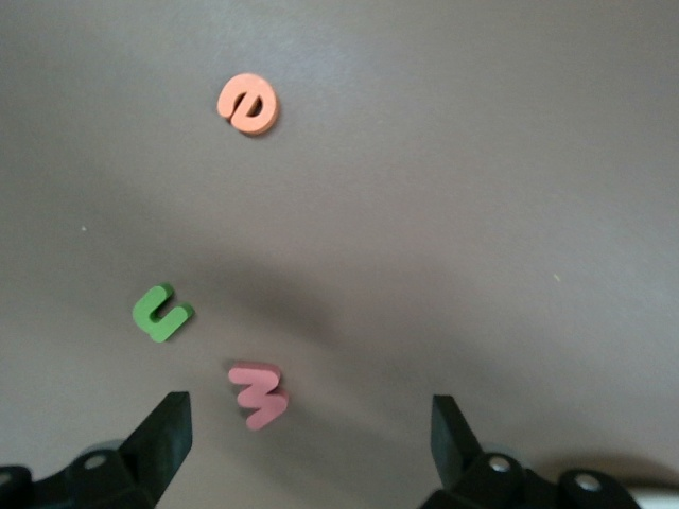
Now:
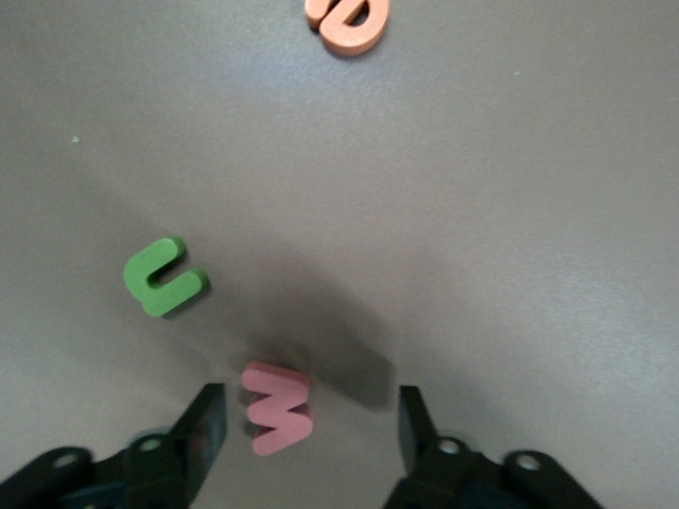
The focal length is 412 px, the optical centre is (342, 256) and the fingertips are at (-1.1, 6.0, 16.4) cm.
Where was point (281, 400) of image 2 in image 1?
[260, 388]
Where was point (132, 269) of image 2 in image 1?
[138, 311]
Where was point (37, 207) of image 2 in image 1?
[66, 279]
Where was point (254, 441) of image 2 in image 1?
[247, 420]
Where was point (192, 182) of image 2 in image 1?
[168, 243]
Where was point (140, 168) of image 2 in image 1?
[131, 239]
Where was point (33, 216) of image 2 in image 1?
[64, 286]
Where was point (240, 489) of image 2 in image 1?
[245, 458]
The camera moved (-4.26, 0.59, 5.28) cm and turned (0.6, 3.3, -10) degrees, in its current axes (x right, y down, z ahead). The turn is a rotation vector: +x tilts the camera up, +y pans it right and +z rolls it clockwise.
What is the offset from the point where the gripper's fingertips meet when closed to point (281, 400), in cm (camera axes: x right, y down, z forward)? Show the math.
Same point in image 1: (260, 388)
Lens distortion: small
With the camera's turn undone = (260, 388) rotated by (-0.6, -3.3, 10) degrees = (212, 376)
Disparity in x = 212 - 281 = -69 px
Pixels from centre = 212 - 342 = -130 px
Depth = (focal length * move right - pixels from centre * move ahead) / disparity = (412 * (-4.26) - (-130) * 5.28) / (-69) = (-1755.12 - (-686.4)) / (-69) = -1068.72 / (-69) = 15.5 cm
Right of the camera = (x - centre x) * depth / focal length = (281 - 342) * 15.5 / 412 = -2.3 cm
Down from the camera = (y - centre y) * depth / focal length = (400 - 256) * 15.5 / 412 = 5.4 cm
From the fingertips = (right, down, depth) - fingertips = (-2.3, 5.4, 15.5) - (-1.1, 6.0, 16.4) = (-1.2, -0.6, -0.9) cm
Between the fingers? yes
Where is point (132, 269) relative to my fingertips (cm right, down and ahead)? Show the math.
Same point in image 1: (138, 311)
Lens distortion: small
With the camera's turn undone = (138, 311) rotated by (-0.6, -3.3, 10) degrees = (100, 278)
Disparity in x = 100 - 132 = -32 px
Pixels from centre = 100 - 342 = -242 px
Depth = (focal length * move right - pixels from centre * move ahead) / disparity = (412 * (-4.26) - (-242) * 5.28) / (-32) = (-1755.12 - (-1277.76)) / (-32) = -477.36 / (-32) = 14.9 cm
Right of the camera = (x - centre x) * depth / focal length = (132 - 342) * 14.9 / 412 = -7.6 cm
Down from the camera = (y - centre y) * depth / focal length = (269 - 256) * 14.9 / 412 = 0.5 cm
From the fingertips = (right, down, depth) - fingertips = (-7.6, 0.5, 14.9) - (-1.1, 6.0, 16.4) = (-6.5, -5.5, -1.5) cm
Between the fingers? no
